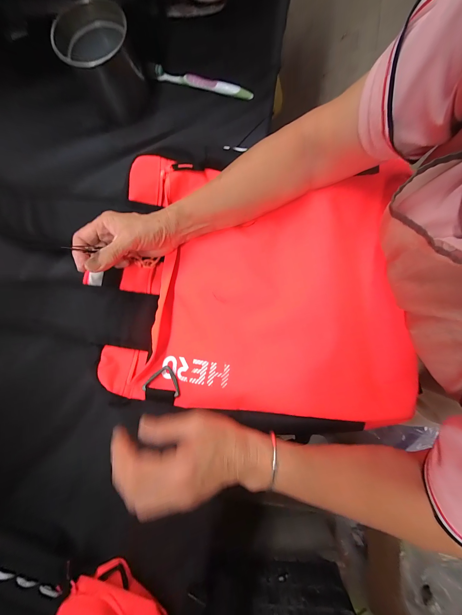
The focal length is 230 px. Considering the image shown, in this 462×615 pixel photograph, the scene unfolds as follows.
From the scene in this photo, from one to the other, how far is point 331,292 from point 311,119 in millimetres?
218

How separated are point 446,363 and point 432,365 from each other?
2.3cm

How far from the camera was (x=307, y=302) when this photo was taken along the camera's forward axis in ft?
1.067

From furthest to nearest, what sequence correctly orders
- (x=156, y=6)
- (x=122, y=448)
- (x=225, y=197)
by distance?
(x=156, y=6) > (x=225, y=197) > (x=122, y=448)

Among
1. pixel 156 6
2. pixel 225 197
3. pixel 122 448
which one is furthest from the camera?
pixel 156 6

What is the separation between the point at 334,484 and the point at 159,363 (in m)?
0.250

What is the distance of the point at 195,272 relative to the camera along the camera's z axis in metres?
0.339

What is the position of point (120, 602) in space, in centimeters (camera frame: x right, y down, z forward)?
(-13.0, 34.6, 26.9)

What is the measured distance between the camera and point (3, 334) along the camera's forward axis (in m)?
0.352

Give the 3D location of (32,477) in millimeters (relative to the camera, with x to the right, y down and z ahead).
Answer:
(-291, 249, 336)

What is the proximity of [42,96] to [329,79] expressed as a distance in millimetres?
1620

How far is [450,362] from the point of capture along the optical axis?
0.223 metres

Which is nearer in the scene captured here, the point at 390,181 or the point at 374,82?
the point at 374,82

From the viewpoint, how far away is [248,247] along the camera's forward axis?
1.127 ft

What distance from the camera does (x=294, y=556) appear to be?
59.3 centimetres

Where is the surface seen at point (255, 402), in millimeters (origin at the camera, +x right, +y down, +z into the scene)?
(33, 126, 303)

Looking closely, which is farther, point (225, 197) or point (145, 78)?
point (145, 78)

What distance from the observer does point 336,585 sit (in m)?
0.527

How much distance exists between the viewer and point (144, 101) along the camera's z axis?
15.08 inches

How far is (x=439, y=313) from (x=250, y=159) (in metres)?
0.274

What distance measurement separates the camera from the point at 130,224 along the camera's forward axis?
0.279m

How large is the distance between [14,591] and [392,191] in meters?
0.661

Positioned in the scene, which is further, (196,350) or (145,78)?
(145,78)
